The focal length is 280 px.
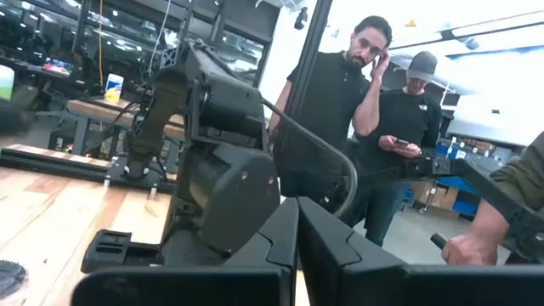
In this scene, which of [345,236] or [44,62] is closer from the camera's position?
[345,236]

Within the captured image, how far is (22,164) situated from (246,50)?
3.879 m

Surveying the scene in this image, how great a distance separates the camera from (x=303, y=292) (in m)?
0.475

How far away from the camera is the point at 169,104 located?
0.528 metres

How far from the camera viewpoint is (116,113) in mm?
1754

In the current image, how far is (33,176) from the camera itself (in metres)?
0.593

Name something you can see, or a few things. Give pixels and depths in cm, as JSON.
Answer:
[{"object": "table", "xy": [127, 212], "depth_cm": 56.3}]

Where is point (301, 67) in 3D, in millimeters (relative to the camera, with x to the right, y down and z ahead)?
(76, -244, 762)

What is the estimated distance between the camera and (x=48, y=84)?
3518mm

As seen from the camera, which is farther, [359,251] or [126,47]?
[126,47]

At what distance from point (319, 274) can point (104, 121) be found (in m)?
2.004

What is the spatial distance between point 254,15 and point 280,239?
4.476m

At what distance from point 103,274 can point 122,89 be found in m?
2.748

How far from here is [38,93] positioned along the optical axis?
3522 mm

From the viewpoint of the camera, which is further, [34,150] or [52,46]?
[52,46]

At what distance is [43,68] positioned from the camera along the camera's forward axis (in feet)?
11.443

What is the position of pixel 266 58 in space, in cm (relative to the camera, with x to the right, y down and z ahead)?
(-11.1, -148.0, 418.2)

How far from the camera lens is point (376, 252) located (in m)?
0.063
